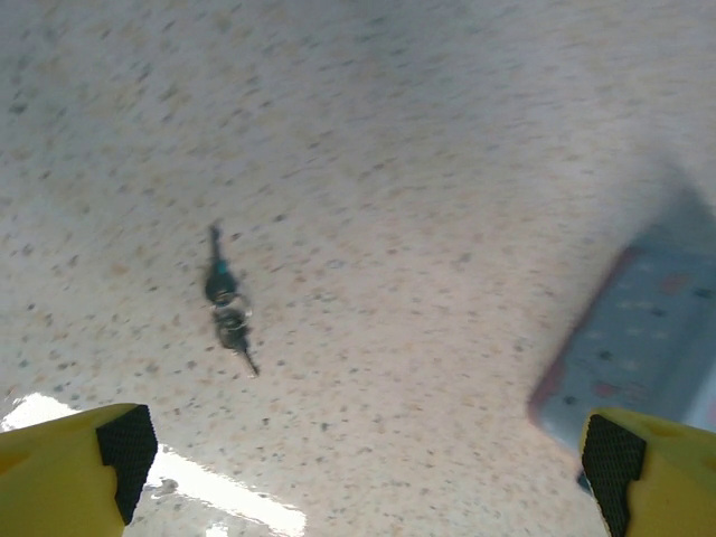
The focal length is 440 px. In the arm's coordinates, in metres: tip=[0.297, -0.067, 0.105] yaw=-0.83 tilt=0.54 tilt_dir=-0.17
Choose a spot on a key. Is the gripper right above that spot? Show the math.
Key: at (225, 300)
Spot straight below the gripper: (264, 318)
Gap right in the image: about -0.015 m
Gap up in the image: about 0.009 m
Image right, in the arm's axes = (cos(yaw), sin(yaw)) = (cos(-0.83), sin(-0.83)) = (0.675, -0.738)
Image up, in the arm's axes = (-sin(yaw), cos(yaw)) = (0.738, 0.675)
Move = gap right * image right + gap up * image up = -0.015 * (0.675, -0.738) + 0.009 * (0.738, 0.675) = (-0.003, 0.017) m
New position = tip + move = (0.297, -0.067) + (-0.003, 0.017) = (0.294, -0.050) m
Length of the move = sqrt((-0.003)^2 + 0.017^2) = 0.017 m
Lined up (within 0.02 m)? 0.017 < 0.02, so yes
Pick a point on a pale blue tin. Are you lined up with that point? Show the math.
Pale blue tin: at (650, 347)
Spot straight below the gripper: (264, 318)
Gap right in the image: about 0.182 m
Gap up in the image: about -0.024 m
Image right, in the arm's axes = (cos(yaw), sin(yaw)) = (cos(-0.83), sin(-0.83)) = (0.675, -0.738)
Image up, in the arm's axes = (-sin(yaw), cos(yaw)) = (0.738, 0.675)
Move = gap right * image right + gap up * image up = 0.182 * (0.675, -0.738) + (-0.024) * (0.738, 0.675) = (0.105, -0.151) m
New position = tip + move = (0.297, -0.067) + (0.105, -0.151) = (0.402, -0.218) m
Length of the move = sqrt(0.105^2 + (-0.151)^2) = 0.184 m
Lined up (within 0.02 m)? 0.184 >= 0.02, so no
